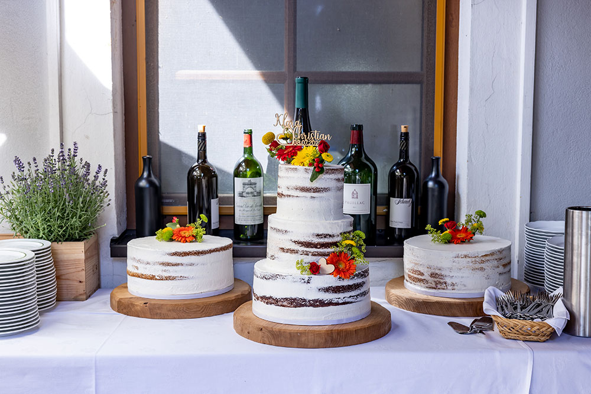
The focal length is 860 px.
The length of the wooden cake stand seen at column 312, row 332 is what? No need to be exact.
0.4m.
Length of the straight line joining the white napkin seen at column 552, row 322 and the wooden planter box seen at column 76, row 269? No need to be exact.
1.4m.
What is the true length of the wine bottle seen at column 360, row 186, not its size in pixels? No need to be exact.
0.4m.
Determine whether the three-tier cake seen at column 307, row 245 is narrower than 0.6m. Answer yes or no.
Yes.
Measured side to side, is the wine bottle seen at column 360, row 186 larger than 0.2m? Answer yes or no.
No.
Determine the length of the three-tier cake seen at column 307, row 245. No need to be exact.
0.4m.
